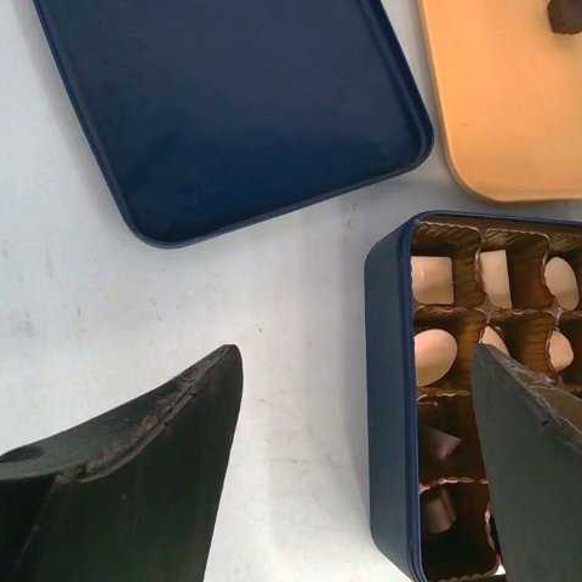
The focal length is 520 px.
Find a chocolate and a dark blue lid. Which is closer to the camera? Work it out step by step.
Chocolate: at (569, 27), depth ≈ 36.8 cm
Dark blue lid: at (247, 97), depth ≈ 29.7 cm
Depths: 29.7 < 36.8
Closer: dark blue lid
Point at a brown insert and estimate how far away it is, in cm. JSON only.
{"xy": [457, 554], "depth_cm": 26.7}
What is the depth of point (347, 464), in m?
0.283
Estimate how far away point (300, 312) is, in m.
0.288
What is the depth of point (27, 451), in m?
0.078
